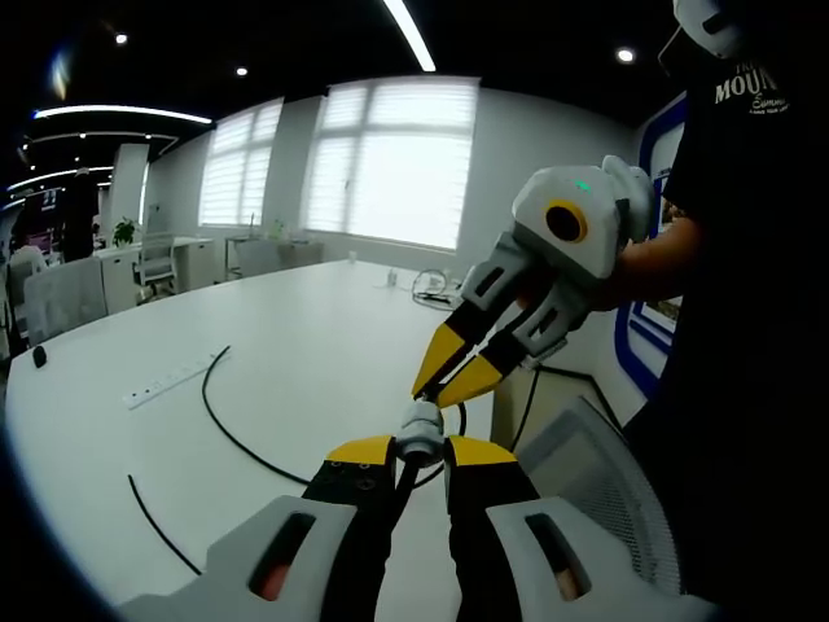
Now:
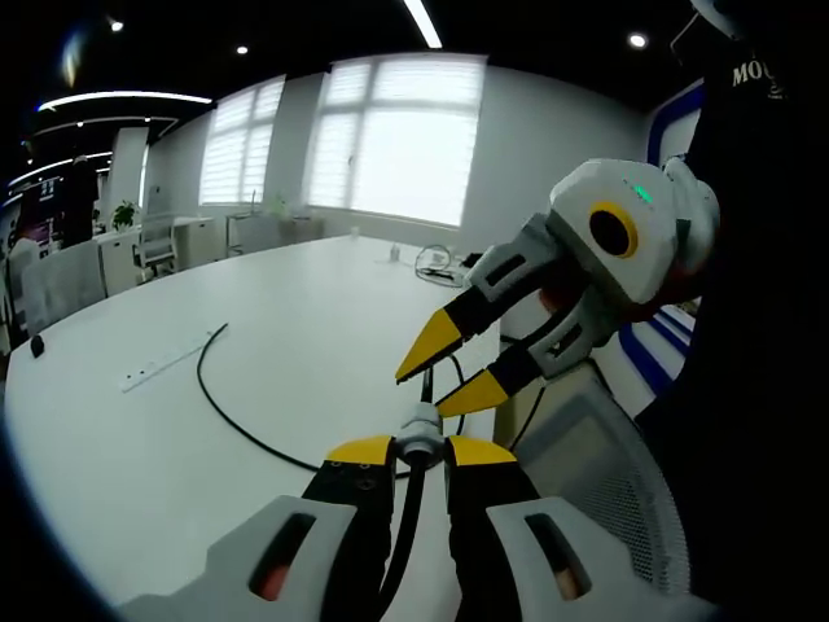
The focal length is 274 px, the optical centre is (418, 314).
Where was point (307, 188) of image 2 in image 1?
[305, 212]
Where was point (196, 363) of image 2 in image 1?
[200, 384]
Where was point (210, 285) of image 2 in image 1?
[211, 308]
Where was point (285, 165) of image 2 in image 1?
[284, 188]
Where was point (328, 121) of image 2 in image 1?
[325, 144]
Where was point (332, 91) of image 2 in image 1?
[329, 114]
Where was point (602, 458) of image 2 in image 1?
[592, 469]
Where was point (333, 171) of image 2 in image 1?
[331, 195]
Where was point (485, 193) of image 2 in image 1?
[480, 216]
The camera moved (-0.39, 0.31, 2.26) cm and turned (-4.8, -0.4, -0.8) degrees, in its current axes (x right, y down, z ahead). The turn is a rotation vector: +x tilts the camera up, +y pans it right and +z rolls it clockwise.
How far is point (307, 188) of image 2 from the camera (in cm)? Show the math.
Match in image 1: (305, 212)
Lens distortion: too large to triangulate
Estimated depth ≈ 269.8 cm
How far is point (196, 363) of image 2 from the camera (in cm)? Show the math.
Match in image 1: (200, 384)
Lens distortion: too large to triangulate
Estimated depth ≈ 39.2 cm
